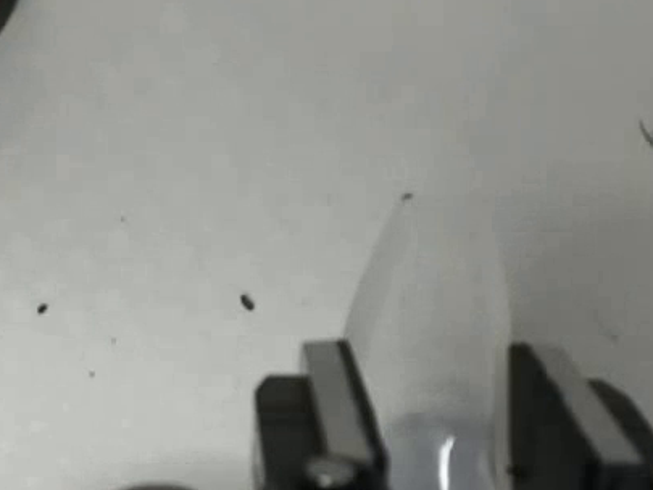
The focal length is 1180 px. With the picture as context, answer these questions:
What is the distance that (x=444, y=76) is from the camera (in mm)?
283

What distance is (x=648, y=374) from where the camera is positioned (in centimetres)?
29.2

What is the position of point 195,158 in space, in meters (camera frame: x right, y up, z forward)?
(-0.033, 0.022, 0.296)

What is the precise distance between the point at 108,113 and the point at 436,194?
0.276 ft

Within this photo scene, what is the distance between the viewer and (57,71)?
296 millimetres

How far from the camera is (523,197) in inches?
11.30

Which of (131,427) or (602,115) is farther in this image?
(131,427)

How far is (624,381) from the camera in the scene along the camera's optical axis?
293 mm

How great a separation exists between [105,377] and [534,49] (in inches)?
5.46

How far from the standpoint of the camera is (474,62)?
0.281m

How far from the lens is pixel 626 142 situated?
0.281 metres

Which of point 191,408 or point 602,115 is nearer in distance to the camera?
point 602,115

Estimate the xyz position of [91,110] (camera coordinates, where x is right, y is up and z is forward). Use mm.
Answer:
(-60, 34, 297)

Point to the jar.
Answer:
[447, 466]

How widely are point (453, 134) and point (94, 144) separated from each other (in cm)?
9.0

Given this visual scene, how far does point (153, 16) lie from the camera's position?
28.9 cm

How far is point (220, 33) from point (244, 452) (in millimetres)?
110
